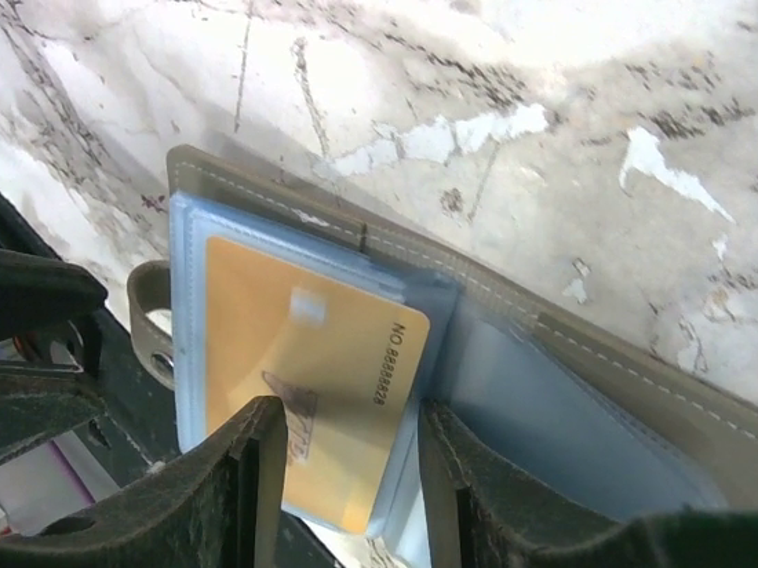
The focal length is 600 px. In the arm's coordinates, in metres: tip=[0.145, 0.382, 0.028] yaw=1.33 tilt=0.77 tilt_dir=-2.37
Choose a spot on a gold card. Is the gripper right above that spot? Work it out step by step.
Gold card: pixel (313, 343)
Going straight down, the gripper lands at: (350, 410)
Gap right in the picture ≈ -0.007 m
Gap up in the picture ≈ 0.018 m
Picture right, in the arm's axes = (cos(yaw), sin(yaw)) = (cos(1.33), sin(1.33)) = (0.238, 0.971)
Picture up, in the arm's axes = (-sin(yaw), cos(yaw)) = (-0.971, 0.238)
Move = gap right · picture right + gap up · picture up = -0.007 · (0.238, 0.971) + 0.018 · (-0.971, 0.238) = (-0.019, -0.003) m
Target = tip + move = (0.145, 0.382) + (-0.019, -0.003) = (0.126, 0.379) m
Length of the move = √((-0.019)² + (-0.003)²) = 0.019 m
Lined up (within 0.02 m)? 0.019 < 0.02, so yes
